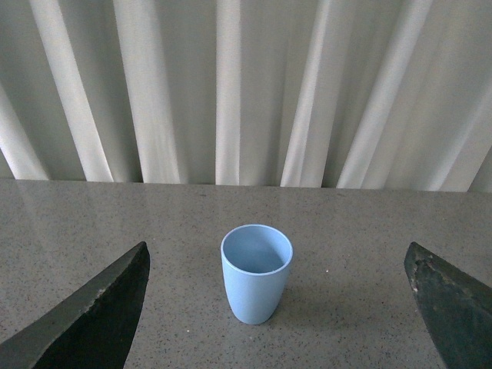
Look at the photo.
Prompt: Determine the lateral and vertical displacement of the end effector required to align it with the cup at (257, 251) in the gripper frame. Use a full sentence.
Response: The in-plane displacement from the gripper axis to the cup at (257, 251) amounts to 0.6 centimeters to the right and 19.1 centimeters down.

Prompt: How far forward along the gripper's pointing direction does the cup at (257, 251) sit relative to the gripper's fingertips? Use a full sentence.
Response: To be level with the cup at (257, 251), the gripper must still advance 21.7 centimeters.

